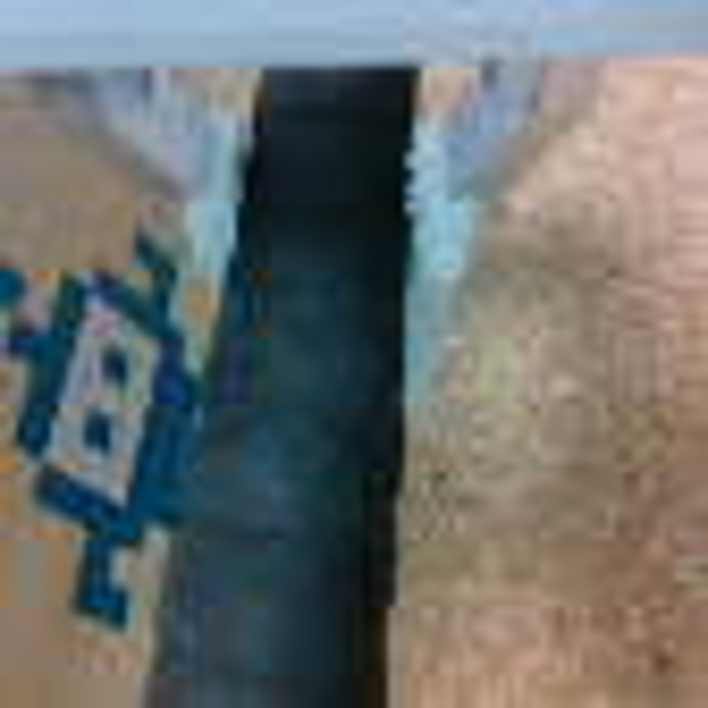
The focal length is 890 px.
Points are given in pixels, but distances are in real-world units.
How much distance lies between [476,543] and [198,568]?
14.2 centimetres

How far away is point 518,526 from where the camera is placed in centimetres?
25.2

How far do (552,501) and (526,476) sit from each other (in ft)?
0.03

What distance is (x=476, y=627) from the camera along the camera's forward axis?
0.796 ft

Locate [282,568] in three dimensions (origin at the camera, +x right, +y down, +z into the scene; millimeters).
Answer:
(-11, 30, 123)

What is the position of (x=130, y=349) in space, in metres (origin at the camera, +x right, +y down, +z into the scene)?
(-0.044, -0.001, 0.168)

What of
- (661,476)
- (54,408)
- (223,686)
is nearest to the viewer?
(223,686)

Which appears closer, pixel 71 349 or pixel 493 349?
pixel 71 349

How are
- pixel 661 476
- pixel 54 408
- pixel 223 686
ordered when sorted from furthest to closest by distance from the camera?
1. pixel 661 476
2. pixel 54 408
3. pixel 223 686

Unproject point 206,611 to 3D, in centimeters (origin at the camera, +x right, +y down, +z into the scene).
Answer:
(-2.1, 3.5, 12.2)

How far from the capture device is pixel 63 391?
15.3 cm

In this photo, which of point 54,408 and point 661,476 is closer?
point 54,408

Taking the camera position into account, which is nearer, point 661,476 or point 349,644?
point 349,644

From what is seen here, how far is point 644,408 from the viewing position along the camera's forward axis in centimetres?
25.6

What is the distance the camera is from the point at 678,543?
235mm

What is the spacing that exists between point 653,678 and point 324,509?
0.14 meters

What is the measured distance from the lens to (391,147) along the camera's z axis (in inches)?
6.56

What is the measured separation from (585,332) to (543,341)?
0.042 feet

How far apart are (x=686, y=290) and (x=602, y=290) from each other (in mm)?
25

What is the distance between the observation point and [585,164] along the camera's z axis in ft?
0.99

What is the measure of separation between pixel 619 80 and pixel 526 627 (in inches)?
7.58

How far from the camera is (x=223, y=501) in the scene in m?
0.13

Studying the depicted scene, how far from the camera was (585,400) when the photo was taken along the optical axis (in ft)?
0.86
